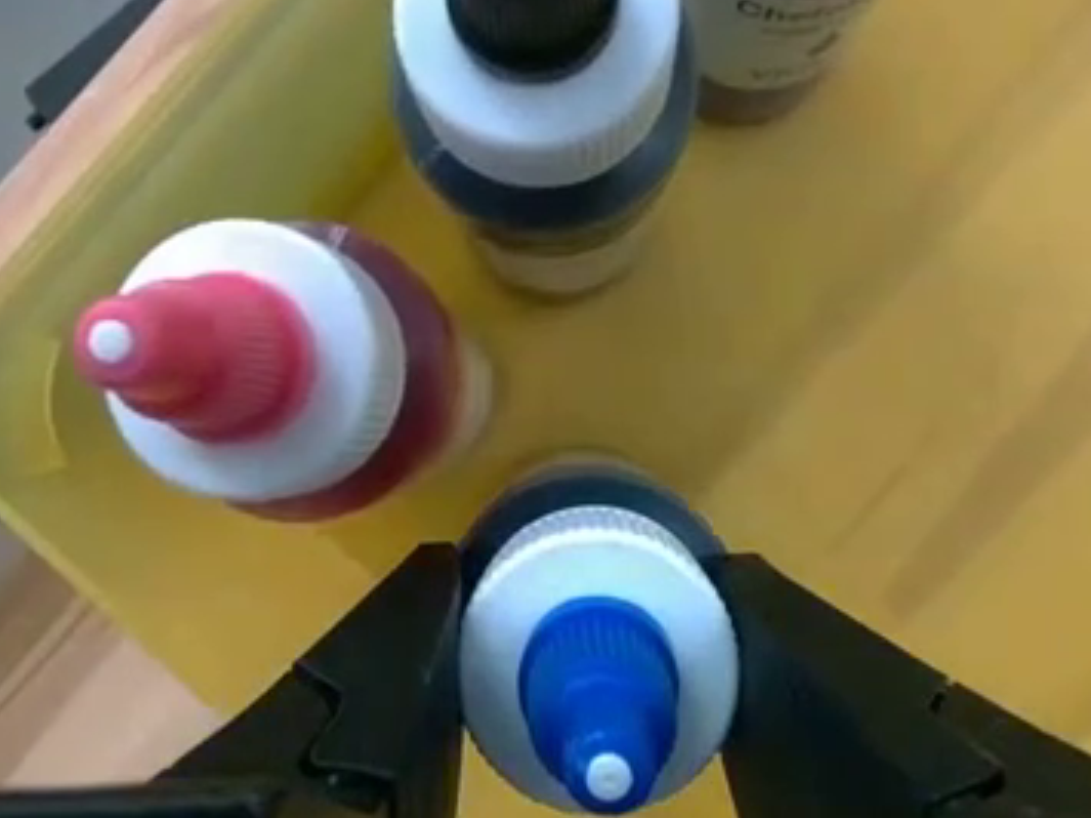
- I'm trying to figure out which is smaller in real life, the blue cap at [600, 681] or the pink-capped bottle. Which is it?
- the blue cap
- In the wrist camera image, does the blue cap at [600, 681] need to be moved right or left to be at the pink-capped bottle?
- left
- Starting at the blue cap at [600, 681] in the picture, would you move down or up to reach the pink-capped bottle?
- up
